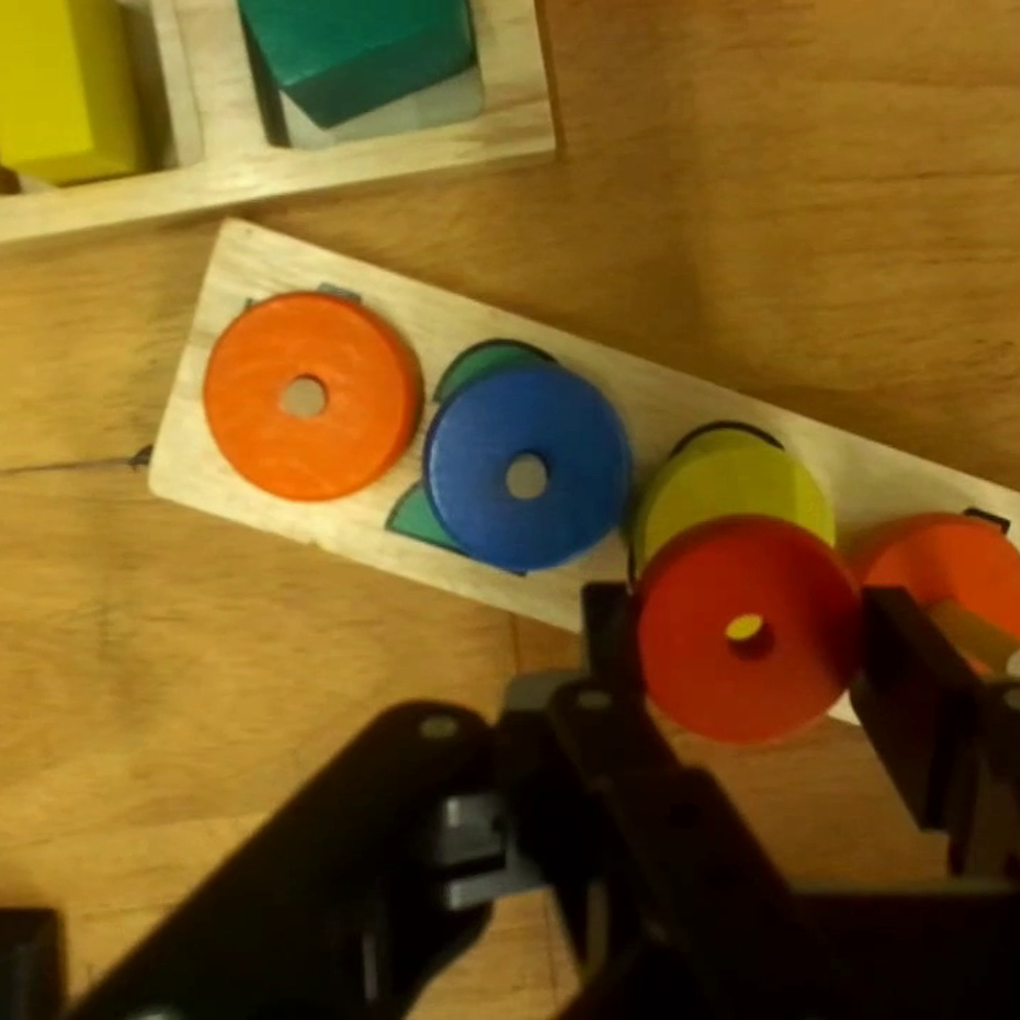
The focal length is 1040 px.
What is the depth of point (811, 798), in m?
0.219
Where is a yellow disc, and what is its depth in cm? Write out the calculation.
Pixel: (733, 490)
Endpoints: (635, 508), (814, 476)
Span in the image = sqrt((814 - 635)^2 + (508 - 476)^2) = 182 px
Physical span: about 3.2 cm
Depth = focal length * physical span / span in the image = 1040 * 3.2 / 182 = 18.3 cm
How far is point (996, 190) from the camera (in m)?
0.205
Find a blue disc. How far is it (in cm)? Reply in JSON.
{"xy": [527, 468], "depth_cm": 18.3}
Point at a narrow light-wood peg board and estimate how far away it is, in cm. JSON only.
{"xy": [870, 490], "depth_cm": 19.9}
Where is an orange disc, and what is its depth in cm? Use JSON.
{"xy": [949, 567], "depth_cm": 19.0}
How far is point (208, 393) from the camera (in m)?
0.181
